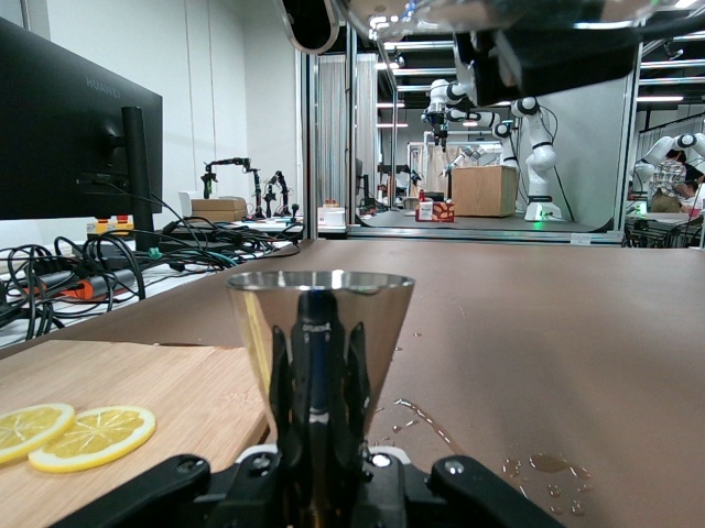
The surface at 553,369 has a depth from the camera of 0.369 metres.
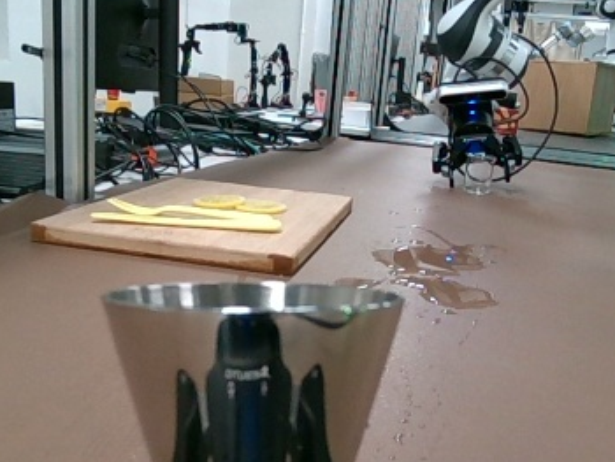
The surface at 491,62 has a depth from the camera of 1.242 metres.
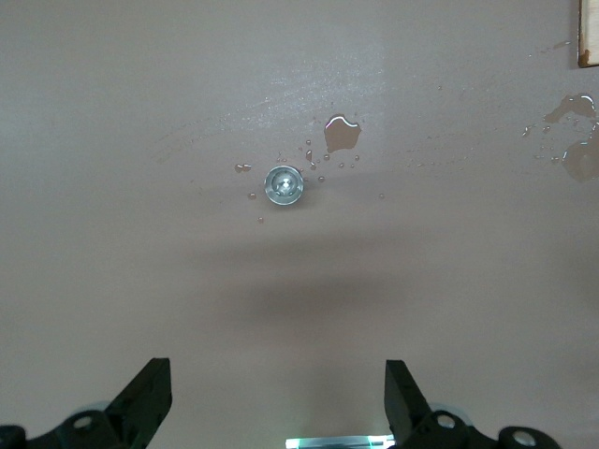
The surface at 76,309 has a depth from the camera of 0.607 metres.
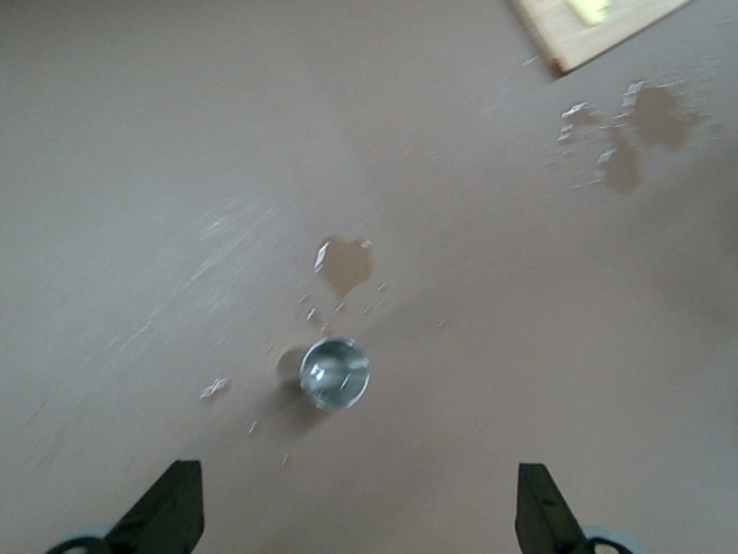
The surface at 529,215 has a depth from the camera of 0.579 metres.
